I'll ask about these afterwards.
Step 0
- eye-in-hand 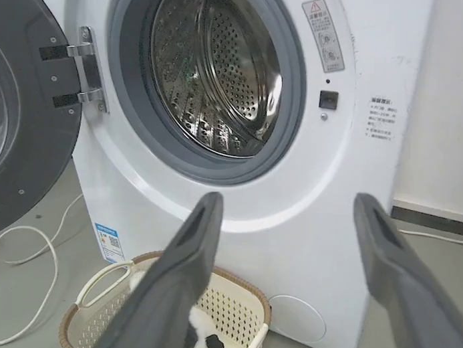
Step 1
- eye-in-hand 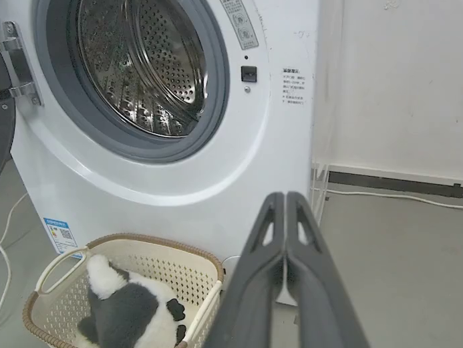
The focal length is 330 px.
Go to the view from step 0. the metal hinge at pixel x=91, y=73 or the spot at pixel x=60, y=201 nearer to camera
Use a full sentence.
Between the spot at pixel x=60, y=201 and the metal hinge at pixel x=91, y=73, the nearer to the camera turns out to be the metal hinge at pixel x=91, y=73.
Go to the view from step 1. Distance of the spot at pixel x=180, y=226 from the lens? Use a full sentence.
The camera sees the spot at pixel x=180, y=226 at a depth of 638 mm.
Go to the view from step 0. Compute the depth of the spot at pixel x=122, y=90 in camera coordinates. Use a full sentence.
The z-distance from the camera to the spot at pixel x=122, y=90 is 574 mm.
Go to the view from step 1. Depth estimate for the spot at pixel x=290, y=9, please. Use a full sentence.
Along the camera's viewing axis, the spot at pixel x=290, y=9 is 385 mm out.
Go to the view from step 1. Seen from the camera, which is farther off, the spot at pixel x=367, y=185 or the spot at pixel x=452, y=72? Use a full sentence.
Of the spot at pixel x=367, y=185 and the spot at pixel x=452, y=72, the one farther from the camera is the spot at pixel x=367, y=185.
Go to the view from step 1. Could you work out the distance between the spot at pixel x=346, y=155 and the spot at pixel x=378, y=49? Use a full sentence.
The spot at pixel x=346, y=155 and the spot at pixel x=378, y=49 sit about 321 mm from each other.
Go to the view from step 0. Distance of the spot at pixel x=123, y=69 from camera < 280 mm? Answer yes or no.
no
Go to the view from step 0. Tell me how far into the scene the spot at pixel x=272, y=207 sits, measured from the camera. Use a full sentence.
The spot at pixel x=272, y=207 is at a depth of 501 mm.
